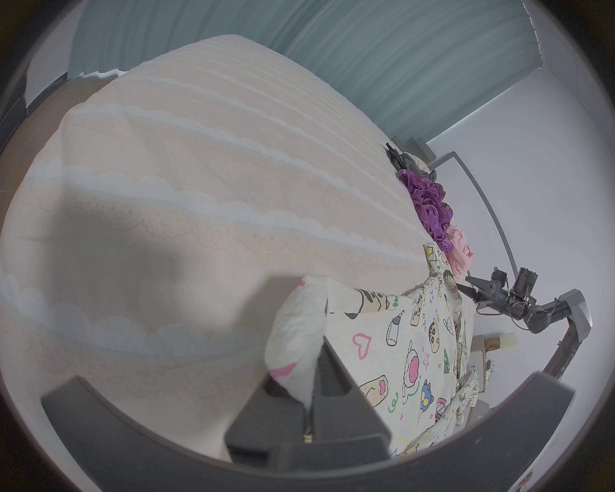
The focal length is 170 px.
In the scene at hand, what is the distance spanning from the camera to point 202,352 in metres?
0.061

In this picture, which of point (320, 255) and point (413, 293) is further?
point (413, 293)

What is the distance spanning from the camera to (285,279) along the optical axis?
103mm

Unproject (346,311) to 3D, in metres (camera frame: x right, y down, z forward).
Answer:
(0.027, 0.044, 0.105)

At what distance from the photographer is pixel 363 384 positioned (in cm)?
10.3

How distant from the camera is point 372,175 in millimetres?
305

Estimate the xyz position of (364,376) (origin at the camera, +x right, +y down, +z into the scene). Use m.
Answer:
(0.046, 0.103, 0.106)

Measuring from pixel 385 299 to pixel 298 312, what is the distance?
0.313 feet

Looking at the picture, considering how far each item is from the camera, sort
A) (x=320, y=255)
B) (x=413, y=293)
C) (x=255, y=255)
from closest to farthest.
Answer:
1. (x=255, y=255)
2. (x=320, y=255)
3. (x=413, y=293)

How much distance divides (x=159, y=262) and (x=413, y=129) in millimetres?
2124

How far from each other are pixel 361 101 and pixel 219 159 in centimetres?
150.1

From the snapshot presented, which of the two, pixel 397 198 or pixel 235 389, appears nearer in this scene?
pixel 235 389

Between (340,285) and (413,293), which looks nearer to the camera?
(340,285)

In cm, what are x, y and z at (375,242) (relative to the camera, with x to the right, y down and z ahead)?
(8.3, -0.4, 19.3)

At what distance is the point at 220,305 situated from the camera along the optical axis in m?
0.075

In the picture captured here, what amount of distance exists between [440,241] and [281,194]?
0.574m

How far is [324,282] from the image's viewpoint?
0.091 meters

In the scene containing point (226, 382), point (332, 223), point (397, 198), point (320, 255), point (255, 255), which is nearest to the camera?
point (226, 382)

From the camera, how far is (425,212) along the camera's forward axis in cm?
42.0

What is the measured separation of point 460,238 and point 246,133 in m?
0.760

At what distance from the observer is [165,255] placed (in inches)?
2.68

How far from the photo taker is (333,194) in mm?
179

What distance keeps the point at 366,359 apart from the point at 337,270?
0.079 metres
